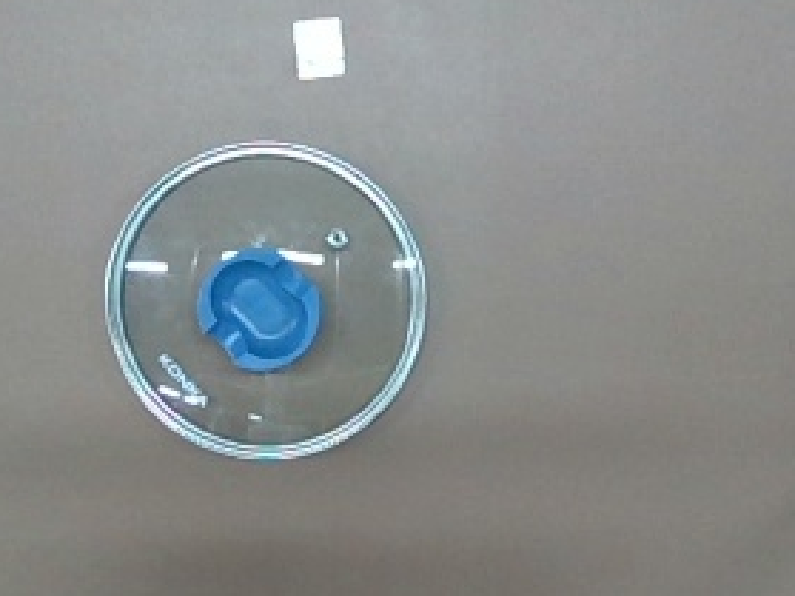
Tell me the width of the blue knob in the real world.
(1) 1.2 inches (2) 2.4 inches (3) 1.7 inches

(2) 2.4 inches

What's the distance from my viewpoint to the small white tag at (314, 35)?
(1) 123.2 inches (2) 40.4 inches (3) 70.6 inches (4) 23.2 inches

(4) 23.2 inches

